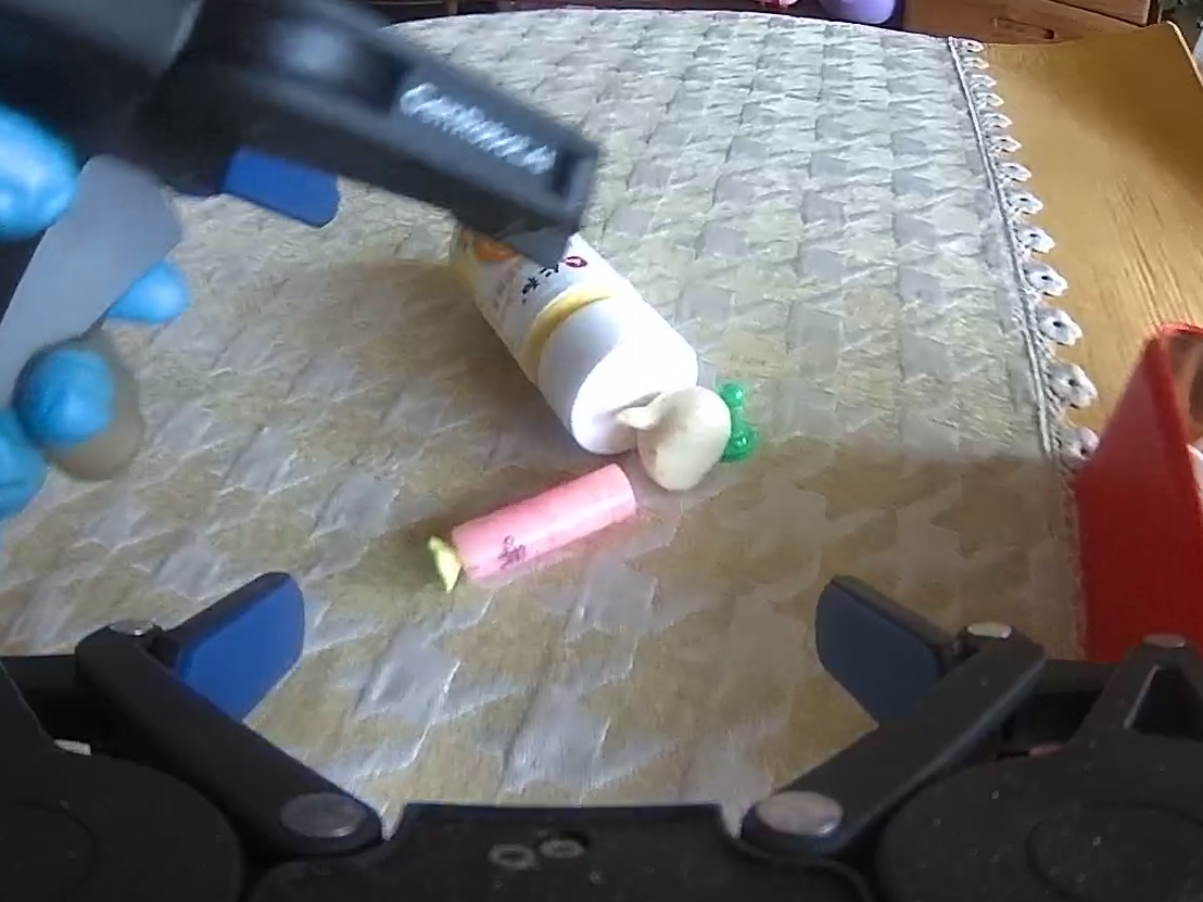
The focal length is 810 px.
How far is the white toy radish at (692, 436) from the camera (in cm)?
24.2
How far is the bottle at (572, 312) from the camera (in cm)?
26.0
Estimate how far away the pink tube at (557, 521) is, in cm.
23.1
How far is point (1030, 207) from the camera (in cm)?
35.3
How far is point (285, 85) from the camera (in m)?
0.111
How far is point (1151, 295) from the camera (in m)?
0.301
